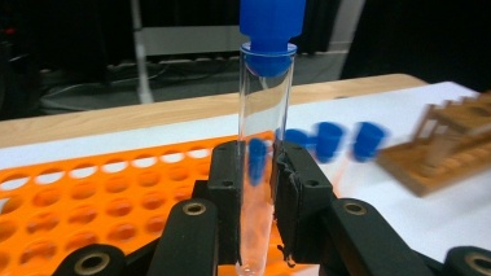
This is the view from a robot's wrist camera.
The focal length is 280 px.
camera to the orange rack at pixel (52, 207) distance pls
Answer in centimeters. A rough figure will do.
About 18 cm
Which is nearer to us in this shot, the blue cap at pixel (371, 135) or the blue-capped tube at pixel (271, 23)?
The blue-capped tube
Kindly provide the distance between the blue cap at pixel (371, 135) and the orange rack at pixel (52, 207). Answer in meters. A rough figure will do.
About 0.20 m
